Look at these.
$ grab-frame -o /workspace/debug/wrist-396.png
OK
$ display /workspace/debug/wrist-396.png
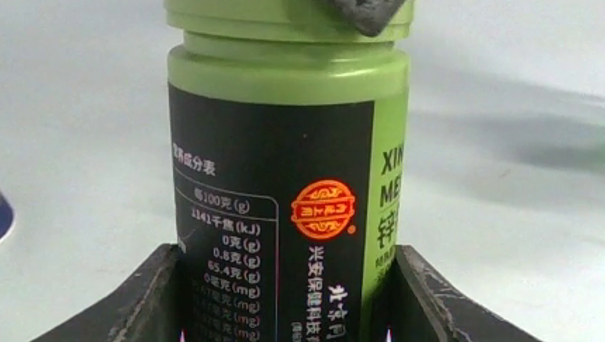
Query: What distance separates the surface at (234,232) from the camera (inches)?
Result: 4.7 inches
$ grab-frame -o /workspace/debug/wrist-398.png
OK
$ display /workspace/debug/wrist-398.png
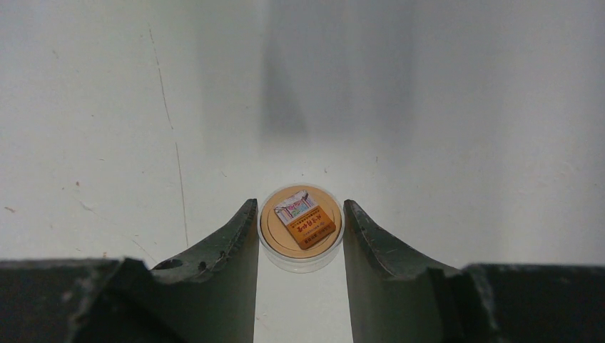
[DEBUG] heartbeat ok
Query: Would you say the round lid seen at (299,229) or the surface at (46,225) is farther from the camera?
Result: the surface at (46,225)
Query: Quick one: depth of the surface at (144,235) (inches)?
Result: 7.6 inches
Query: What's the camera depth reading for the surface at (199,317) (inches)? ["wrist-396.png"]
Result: 5.1 inches
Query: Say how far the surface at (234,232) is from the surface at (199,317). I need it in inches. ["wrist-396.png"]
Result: 1.0 inches
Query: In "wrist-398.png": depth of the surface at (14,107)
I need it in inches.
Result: 7.8 inches
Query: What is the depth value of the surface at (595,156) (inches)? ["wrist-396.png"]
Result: 19.1 inches
